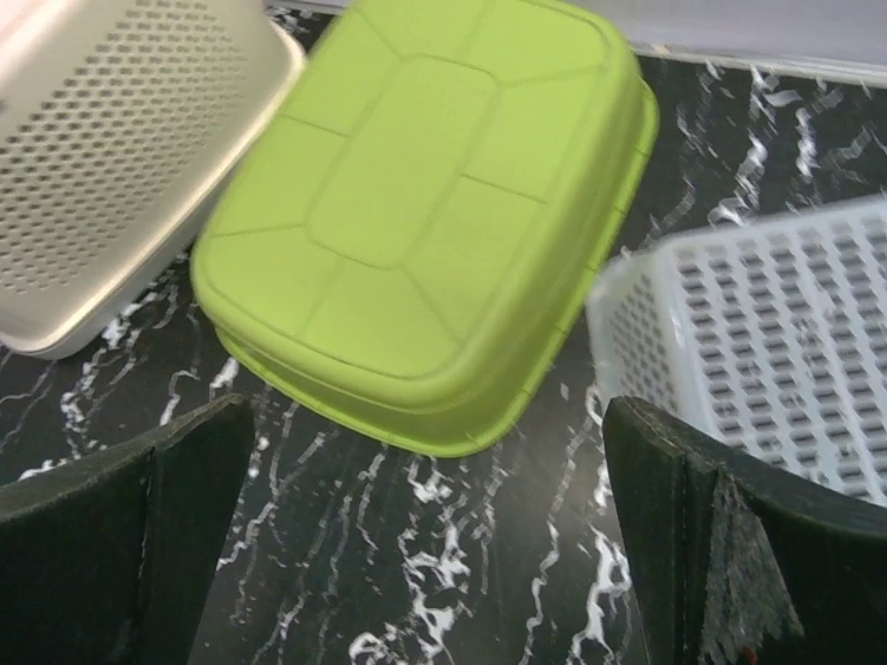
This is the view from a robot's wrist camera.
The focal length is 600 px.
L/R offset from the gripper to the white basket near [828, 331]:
Right 19 centimetres.
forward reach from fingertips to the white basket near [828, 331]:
11 centimetres.
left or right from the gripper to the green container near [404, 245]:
Left.
